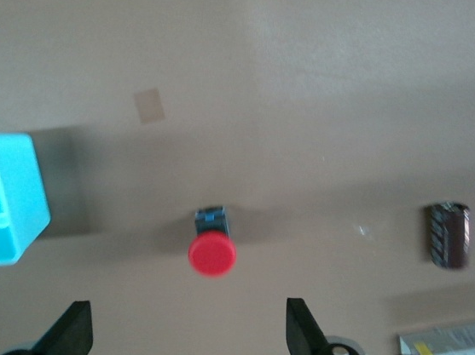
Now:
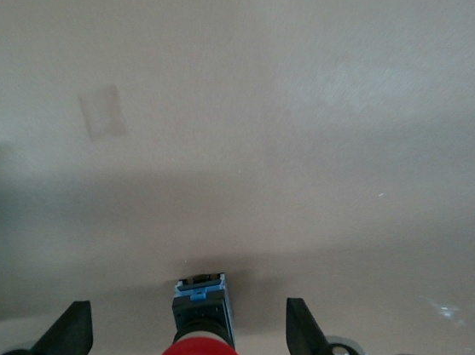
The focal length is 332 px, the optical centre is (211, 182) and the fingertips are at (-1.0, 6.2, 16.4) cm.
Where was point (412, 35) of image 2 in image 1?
[347, 57]
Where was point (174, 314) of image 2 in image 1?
[196, 226]
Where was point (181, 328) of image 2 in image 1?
[201, 233]
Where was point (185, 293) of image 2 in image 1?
[201, 216]
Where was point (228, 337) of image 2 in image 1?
[228, 238]
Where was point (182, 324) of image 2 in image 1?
[201, 231]
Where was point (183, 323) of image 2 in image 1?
[202, 231]
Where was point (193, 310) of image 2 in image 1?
[207, 226]
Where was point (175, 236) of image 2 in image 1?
[194, 183]
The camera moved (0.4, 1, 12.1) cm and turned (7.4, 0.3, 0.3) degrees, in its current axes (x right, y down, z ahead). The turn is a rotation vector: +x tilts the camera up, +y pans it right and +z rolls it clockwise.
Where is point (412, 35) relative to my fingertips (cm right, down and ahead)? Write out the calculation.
In image 1: (347, 57)
Lens distortion: small
Without the rotation = (347, 57) rotated by (-7.4, -0.3, -0.3) degrees = (339, 103)
Parallax in x = 339 - 412 = -73 px
Pixels from centre = 339 - 211 = 128 px
Depth = (focal length * move right - pixels from centre * move ahead) / parallax = (332 * 0.4 - 128 * 12.1) / (-73) = (132.8 - 1548.8) / (-73) = -1416 / (-73) = 19.4 cm
Right of the camera: about 11.9 cm
Down from the camera: about -8.8 cm
From the fingertips = (right, down, depth) - fingertips = (11.9, -8.8, 19.4) - (-1.0, 6.2, 16.4) = (12.9, -15.0, 3.0) cm
Would the fingertips close on that exact spot? no
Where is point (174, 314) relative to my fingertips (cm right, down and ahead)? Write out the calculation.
In image 1: (196, 226)
Lens distortion: small
Without the rotation = (196, 226) rotated by (-7.4, -0.3, -0.3) degrees = (194, 271)
Parallax in y = 271 - 314 = -43 px
Pixels from centre = 271 - 182 = 89 px
Depth = (focal length * move down - pixels from centre * move ahead) / parallax = (332 * 1 - 89 * 12.1) / (-43) = (332 - 1076.9) / (-43) = -744.9 / (-43) = 17.3 cm
Right of the camera = (x - centre x) * depth / focal length = (174 - 211) * 17.3 / 332 = -1.9 cm
Down from the camera = (y - centre y) * depth / focal length = (314 - 182) * 17.3 / 332 = 6.9 cm
From the fingertips = (right, down, depth) - fingertips = (-1.9, 6.9, 17.3) - (-1.0, 6.2, 16.4) = (-0.9, 0.7, 0.9) cm
Would the fingertips close on that exact spot? maybe
